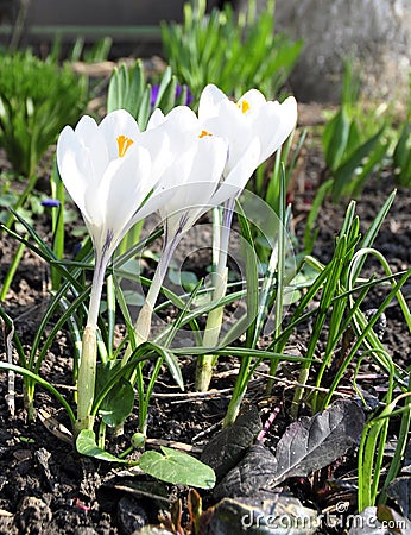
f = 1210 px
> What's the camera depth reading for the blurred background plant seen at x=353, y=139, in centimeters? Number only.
93.0
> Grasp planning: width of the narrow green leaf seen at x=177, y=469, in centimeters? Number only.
1.3
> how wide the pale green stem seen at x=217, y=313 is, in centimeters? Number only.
0.6
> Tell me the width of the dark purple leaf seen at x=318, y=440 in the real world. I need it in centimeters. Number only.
2.1
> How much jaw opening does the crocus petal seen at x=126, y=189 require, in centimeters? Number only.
1.6
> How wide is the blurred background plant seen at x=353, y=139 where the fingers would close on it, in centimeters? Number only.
5.0
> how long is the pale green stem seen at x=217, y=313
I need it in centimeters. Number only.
8.7
